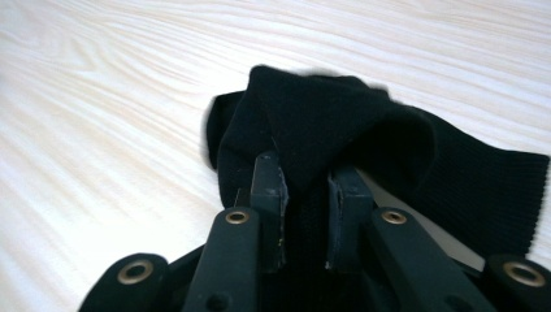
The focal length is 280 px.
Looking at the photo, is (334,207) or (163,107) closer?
(334,207)

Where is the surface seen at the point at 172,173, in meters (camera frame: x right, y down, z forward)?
(-0.081, 0.014, 0.223)

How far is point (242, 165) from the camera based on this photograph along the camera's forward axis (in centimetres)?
12.1

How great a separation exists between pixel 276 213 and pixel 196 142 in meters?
0.169

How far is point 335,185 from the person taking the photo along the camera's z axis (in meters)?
0.080

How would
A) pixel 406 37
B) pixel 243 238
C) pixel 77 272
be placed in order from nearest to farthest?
pixel 243 238 → pixel 77 272 → pixel 406 37

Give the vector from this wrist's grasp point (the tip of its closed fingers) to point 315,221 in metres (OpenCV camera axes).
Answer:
(0.003, 0.013, -0.030)

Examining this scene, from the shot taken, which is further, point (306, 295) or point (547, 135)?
point (547, 135)

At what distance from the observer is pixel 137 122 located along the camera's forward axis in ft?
0.823

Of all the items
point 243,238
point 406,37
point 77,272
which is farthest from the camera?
point 406,37

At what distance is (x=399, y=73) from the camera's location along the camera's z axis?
21.9 centimetres

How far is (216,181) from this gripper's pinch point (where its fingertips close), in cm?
11.4

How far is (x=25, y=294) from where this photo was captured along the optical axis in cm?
20.7

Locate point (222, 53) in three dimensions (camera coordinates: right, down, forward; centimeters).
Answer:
(-4.9, -9.5, 26.4)

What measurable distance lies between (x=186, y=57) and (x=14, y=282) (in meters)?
0.228

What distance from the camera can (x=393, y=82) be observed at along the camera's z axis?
8.55 inches

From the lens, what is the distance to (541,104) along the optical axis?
18.8 centimetres

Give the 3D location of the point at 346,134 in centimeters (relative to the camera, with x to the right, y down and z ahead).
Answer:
(2.0, -0.6, 8.1)

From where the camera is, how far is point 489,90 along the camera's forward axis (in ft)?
0.654

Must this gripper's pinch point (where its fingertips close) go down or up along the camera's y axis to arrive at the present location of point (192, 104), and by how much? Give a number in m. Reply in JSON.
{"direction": "up", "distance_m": 0.051}

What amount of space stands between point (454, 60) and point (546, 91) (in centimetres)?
6.1

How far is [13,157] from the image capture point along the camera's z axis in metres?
0.265

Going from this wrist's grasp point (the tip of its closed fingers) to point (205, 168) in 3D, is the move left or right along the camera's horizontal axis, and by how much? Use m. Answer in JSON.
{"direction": "left", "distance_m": 0.062}

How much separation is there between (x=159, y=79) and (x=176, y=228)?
14.4cm

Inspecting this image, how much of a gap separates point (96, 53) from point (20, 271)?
0.216 meters

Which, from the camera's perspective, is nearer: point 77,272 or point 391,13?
point 77,272

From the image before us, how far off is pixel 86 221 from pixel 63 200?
3.4 centimetres
